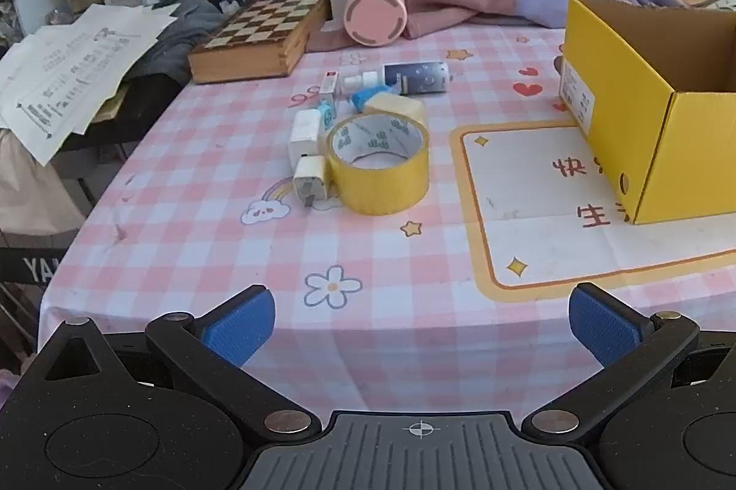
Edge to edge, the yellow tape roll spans 7.7 centimeters.
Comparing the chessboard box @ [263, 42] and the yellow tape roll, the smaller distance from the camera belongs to the yellow tape roll.
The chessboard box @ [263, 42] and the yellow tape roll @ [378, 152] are 25.7 centimeters apart.
